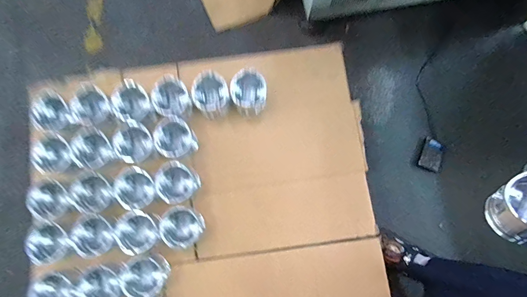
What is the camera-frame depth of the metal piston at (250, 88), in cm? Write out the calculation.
Opposite edges: (248, 67), (248, 115)
Actual size parallel to the image plane ≈ 12.7 cm
Size in pixels = 115 - 67 = 48 px
Focal length ≈ 310 px
Depth = focal length × actual size / size in pixels = 310 × 12.7 / 48 = 82.0 cm
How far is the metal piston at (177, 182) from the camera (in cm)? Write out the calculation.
Opposite edges: (159, 168), (191, 196)
Actual size parallel to the image plane ≈ 10.7 cm
Size in pixels = √((191 - 159)² + (196 - 168)²) = 43 px
Depth = focal length × actual size / size in pixels = 310 × 10.7 / 43 = 77.1 cm
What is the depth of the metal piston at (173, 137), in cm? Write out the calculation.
Opposite edges: (153, 137), (196, 137)
Actual size parallel to the image plane ≈ 11.2 cm
Size in pixels = 196 - 153 = 43 px
Depth = focal length × actual size / size in pixels = 310 × 11.2 / 43 = 80.7 cm
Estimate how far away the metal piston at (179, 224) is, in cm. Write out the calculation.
Opposite edges: (158, 227), (205, 227)
Actual size parallel to the image plane ≈ 11.5 cm
Size in pixels = 205 - 158 = 47 px
Depth = focal length × actual size / size in pixels = 310 × 11.5 / 47 = 75.9 cm
